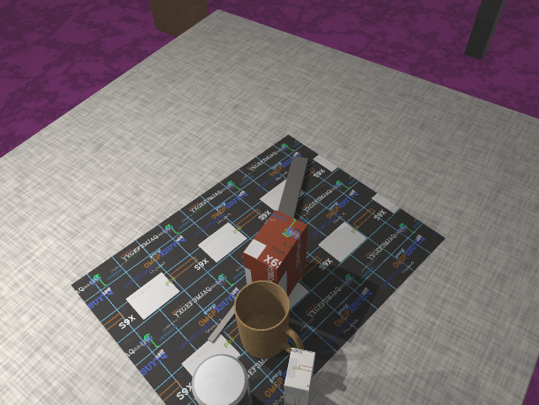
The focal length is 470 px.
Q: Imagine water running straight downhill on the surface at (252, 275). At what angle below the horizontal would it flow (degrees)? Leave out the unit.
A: 90
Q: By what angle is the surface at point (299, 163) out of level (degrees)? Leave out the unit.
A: 0
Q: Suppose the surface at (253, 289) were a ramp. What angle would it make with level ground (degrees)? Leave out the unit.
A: 90
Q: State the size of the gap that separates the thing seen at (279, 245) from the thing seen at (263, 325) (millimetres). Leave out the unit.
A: 6
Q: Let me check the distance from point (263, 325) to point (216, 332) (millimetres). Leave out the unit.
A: 76
